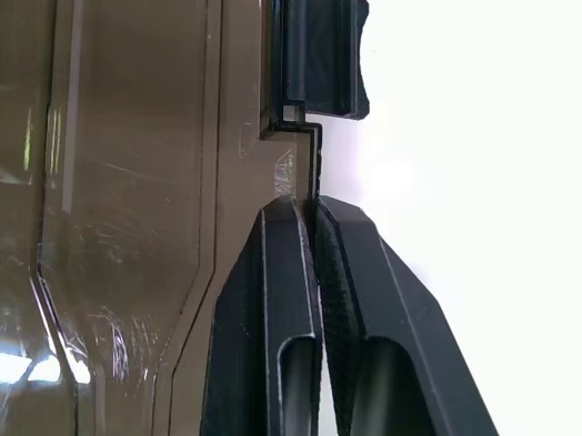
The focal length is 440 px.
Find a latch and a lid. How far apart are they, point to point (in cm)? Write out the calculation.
Latch: at (328, 48), depth ≈ 10.5 cm
Lid: at (104, 179), depth ≈ 10.9 cm
Gap in the image plane ≈ 6.3 cm
Depth gap = 10.9 - 10.5 = 0.4 cm
Distance = √(gap in the image plane² + depth gap²) = √(6.3² + 0.4²) = 6.3 cm
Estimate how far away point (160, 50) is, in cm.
11.6
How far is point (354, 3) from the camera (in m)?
0.107
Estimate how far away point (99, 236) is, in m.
0.108
